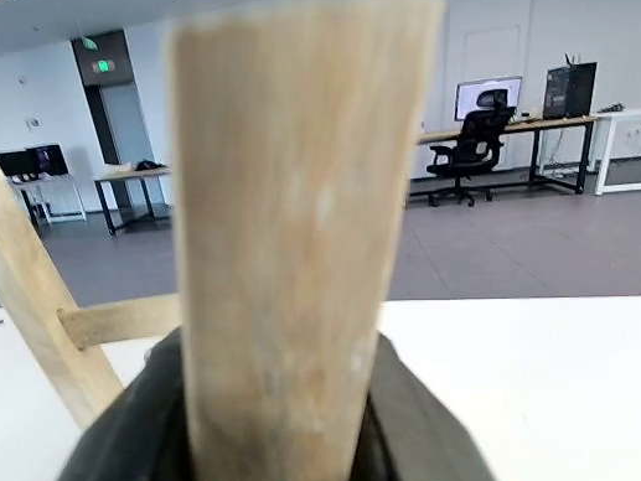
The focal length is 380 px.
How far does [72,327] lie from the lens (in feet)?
0.56

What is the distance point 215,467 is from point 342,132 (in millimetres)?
53

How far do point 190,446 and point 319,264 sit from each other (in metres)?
0.04

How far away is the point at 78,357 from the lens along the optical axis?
172 mm

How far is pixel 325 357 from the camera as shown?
0.175 ft

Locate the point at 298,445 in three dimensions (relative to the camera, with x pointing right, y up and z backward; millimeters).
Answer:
(-3, -31, -55)

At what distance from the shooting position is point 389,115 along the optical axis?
46mm

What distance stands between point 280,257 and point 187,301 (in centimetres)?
1.5

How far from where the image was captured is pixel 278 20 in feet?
0.14

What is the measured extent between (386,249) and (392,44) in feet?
0.08

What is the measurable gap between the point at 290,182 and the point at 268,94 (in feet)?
0.03

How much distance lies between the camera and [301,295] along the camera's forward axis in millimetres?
52

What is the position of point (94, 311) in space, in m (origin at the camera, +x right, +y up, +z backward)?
(-0.108, -0.034, -0.170)

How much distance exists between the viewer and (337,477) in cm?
5.7

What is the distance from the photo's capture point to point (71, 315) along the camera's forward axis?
0.17 m

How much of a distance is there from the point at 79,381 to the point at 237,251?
17.3 centimetres

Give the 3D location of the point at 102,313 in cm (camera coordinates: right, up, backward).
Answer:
(-10.4, -3.4, -17.0)

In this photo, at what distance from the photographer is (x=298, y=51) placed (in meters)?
0.04
